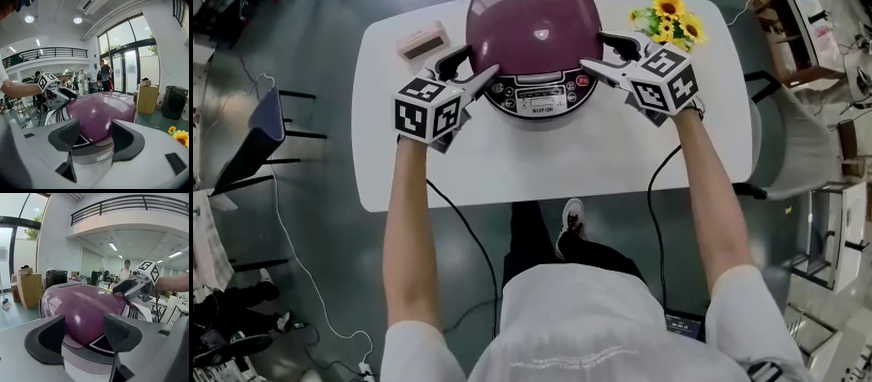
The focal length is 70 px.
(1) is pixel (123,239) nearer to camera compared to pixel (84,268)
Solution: yes
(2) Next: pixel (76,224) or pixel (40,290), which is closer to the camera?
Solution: pixel (40,290)
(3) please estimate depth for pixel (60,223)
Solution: 2.0 meters
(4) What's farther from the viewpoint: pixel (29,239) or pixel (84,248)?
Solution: pixel (84,248)
